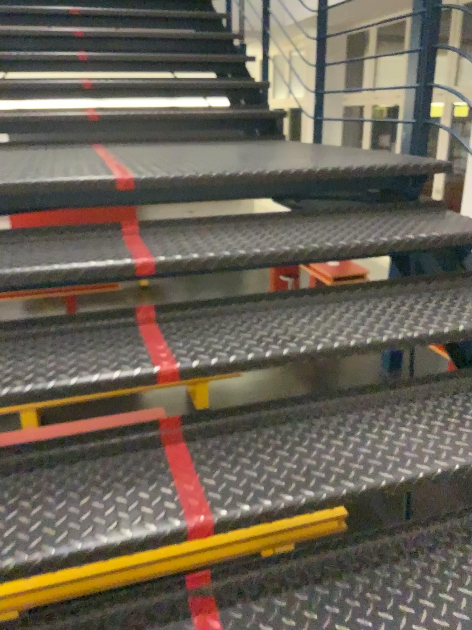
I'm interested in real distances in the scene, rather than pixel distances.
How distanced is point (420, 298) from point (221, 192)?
2.41 ft

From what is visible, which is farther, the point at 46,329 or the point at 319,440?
the point at 46,329

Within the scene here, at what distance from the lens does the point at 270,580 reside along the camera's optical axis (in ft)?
3.44

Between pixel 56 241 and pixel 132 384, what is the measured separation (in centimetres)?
61

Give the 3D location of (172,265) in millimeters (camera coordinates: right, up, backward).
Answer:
(-166, 112, -1402)

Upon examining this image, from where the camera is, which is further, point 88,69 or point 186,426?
point 88,69

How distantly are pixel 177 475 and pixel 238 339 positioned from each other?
14.8 inches

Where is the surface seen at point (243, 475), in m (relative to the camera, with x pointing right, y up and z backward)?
(0.02, -0.34, -1.09)

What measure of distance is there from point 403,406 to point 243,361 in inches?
17.3

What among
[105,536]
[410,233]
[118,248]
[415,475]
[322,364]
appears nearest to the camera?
[105,536]

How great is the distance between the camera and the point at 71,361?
1206 millimetres

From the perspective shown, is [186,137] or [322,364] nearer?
[322,364]

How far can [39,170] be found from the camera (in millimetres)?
2062

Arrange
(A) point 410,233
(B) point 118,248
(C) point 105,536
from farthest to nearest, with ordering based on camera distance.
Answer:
(A) point 410,233 > (B) point 118,248 > (C) point 105,536

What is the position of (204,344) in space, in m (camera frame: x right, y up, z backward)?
(-0.08, -0.09, -1.29)

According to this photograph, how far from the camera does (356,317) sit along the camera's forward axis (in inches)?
56.4

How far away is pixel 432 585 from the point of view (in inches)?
40.7

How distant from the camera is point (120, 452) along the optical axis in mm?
1156

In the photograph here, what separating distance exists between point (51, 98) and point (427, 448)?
3.00 meters

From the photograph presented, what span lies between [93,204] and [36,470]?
826 mm

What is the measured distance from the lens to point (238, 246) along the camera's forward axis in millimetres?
1493

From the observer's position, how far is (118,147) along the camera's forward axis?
97.6 inches

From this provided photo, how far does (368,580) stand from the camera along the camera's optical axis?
1.05m
